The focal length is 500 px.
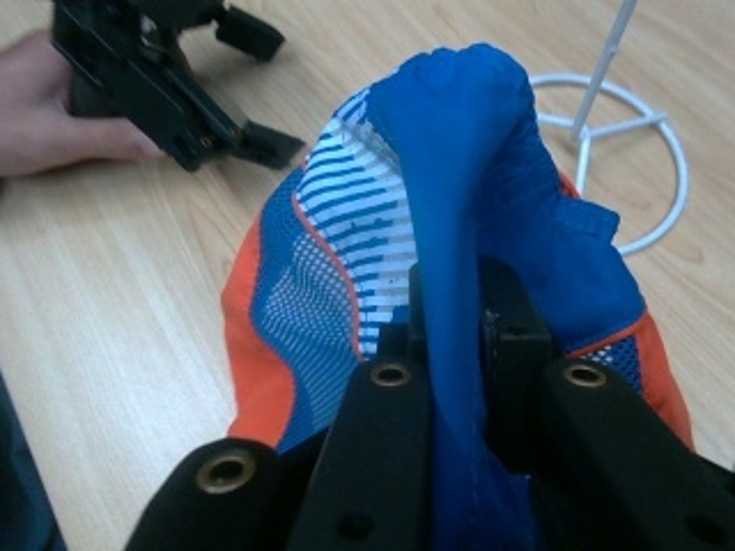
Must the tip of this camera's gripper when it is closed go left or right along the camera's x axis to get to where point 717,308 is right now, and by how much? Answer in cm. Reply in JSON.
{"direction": "right", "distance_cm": 17.6}

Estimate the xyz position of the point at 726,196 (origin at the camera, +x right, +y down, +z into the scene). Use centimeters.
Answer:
(22.0, -4.9, 28.6)

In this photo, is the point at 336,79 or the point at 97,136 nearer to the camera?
the point at 97,136

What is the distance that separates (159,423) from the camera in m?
0.260

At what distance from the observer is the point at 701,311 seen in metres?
0.260

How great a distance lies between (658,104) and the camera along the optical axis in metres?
0.318

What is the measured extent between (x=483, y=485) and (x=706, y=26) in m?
0.413

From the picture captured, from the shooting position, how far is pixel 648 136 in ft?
1.007

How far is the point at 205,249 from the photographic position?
29.8 centimetres

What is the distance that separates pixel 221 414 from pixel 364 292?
6.93 inches

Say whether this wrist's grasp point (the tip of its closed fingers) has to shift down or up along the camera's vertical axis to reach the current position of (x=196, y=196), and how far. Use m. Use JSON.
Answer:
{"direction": "up", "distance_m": 0.055}

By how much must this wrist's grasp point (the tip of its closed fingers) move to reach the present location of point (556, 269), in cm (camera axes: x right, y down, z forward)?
(2.7, -0.8, 0.5)

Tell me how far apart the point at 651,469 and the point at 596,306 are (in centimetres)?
6.5

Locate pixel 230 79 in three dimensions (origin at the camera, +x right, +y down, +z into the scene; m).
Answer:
(-0.094, -0.137, 0.356)

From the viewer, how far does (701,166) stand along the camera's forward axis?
0.971 ft

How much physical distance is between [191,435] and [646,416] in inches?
9.44

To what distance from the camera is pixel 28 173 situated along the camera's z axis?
0.298m

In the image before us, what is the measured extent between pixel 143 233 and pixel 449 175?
26.1cm

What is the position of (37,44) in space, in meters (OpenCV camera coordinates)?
(-0.174, -0.123, 0.279)

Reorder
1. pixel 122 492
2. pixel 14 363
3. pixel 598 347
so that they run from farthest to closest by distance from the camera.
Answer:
pixel 14 363
pixel 122 492
pixel 598 347

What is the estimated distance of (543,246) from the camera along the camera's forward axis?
11.8 cm

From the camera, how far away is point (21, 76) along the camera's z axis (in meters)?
0.276

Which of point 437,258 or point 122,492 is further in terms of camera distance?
point 122,492

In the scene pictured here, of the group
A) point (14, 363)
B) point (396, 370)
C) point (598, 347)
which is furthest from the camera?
point (14, 363)

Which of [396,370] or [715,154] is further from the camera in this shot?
[715,154]

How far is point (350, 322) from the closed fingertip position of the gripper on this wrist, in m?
0.023
